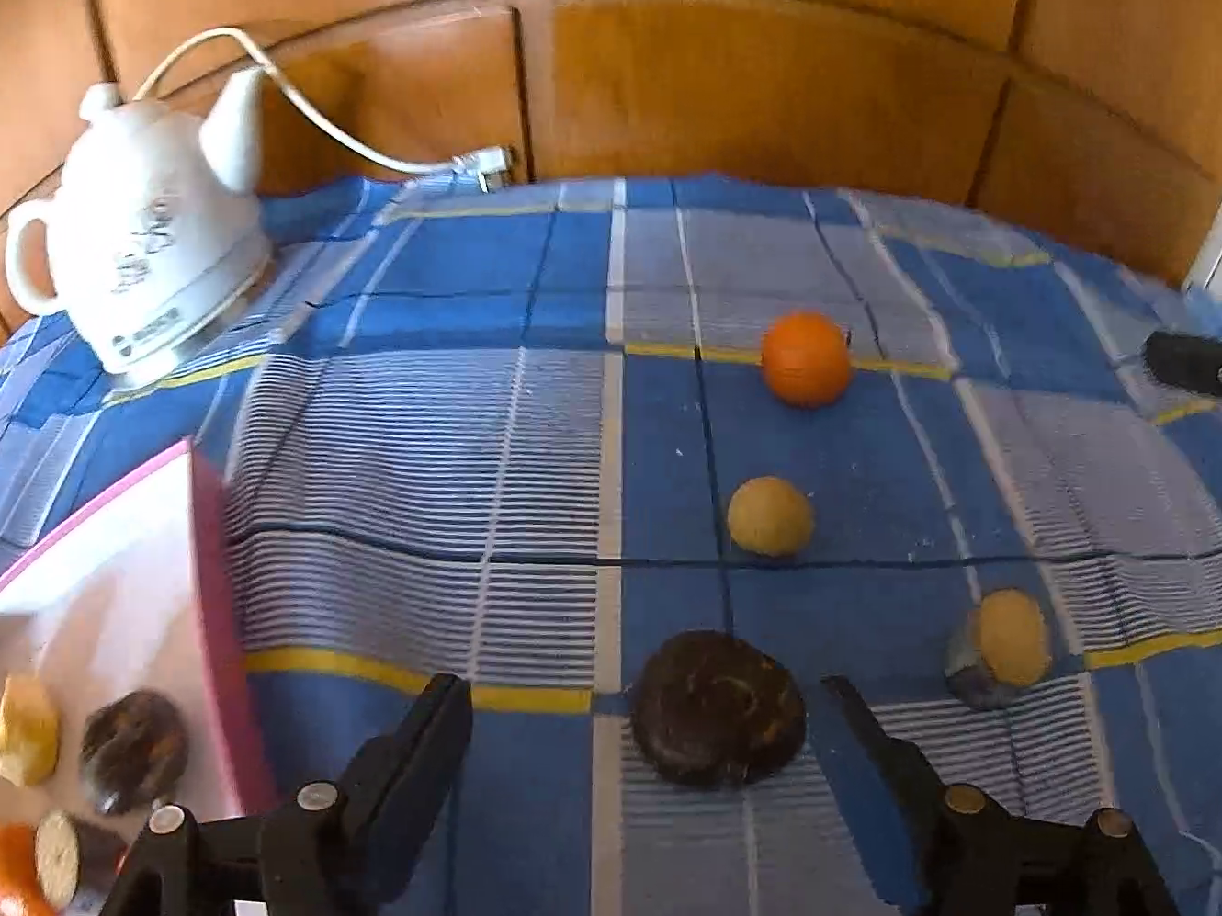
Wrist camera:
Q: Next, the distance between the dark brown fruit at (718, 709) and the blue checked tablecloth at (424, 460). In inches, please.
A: 5.6 in or so.
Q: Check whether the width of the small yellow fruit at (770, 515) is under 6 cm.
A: Yes.
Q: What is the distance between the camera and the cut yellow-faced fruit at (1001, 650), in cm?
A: It's roughly 14.2 cm from the lens.
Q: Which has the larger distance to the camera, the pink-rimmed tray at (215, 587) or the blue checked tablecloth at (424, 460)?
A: That's the blue checked tablecloth.
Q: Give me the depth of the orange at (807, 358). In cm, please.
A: The orange at (807, 358) sits about 20.7 cm away.
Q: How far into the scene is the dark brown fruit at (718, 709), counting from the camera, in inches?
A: Somewhere near 5.2 in.
